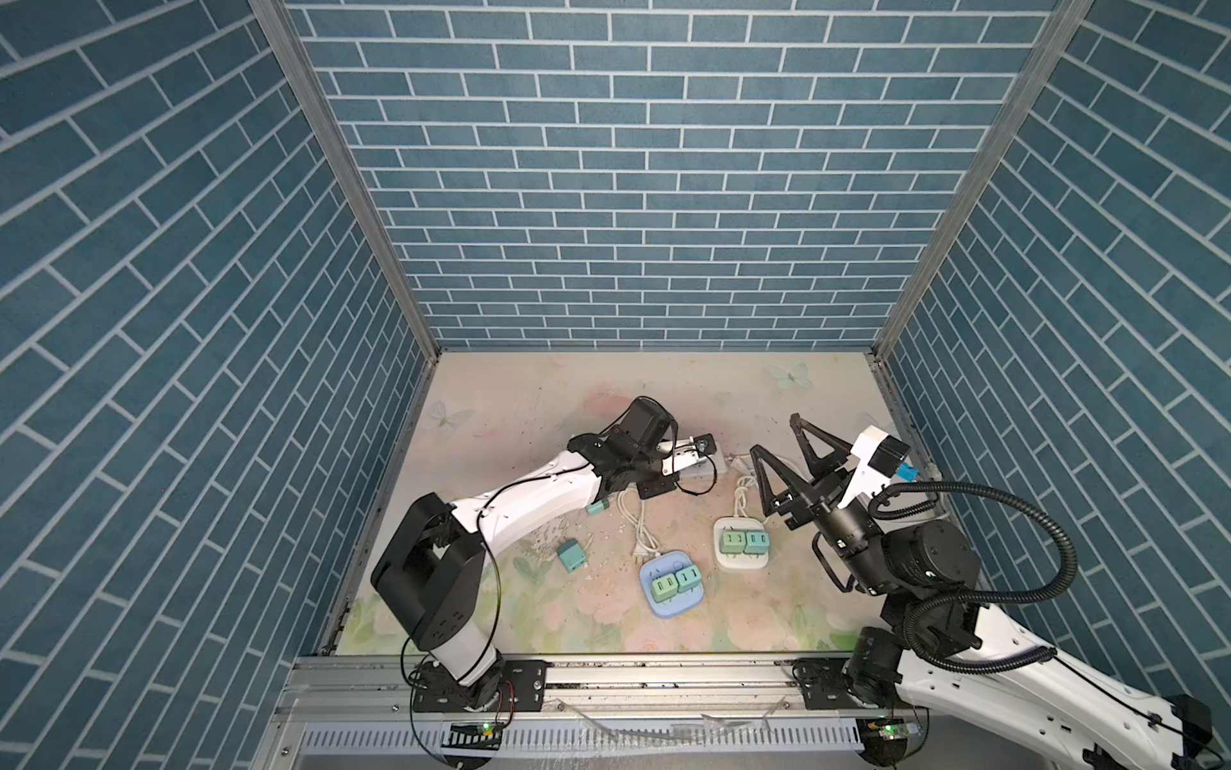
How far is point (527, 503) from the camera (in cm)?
51.4
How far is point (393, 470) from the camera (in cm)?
106.2
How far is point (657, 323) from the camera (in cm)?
121.1
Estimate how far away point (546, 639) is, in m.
0.801
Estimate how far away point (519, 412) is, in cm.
111.2
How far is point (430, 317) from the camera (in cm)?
118.7
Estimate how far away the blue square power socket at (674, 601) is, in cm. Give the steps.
Real size ≈ 10.5 cm
Edges: (644, 604), (704, 598)
Size in the image = √((704 − 644)² + (604 − 598)²) = 60 px
Focal length ≈ 470 px
Depth = focal length × real size ÷ size in the image = 470 × 10.5 ÷ 60 = 82.2 cm
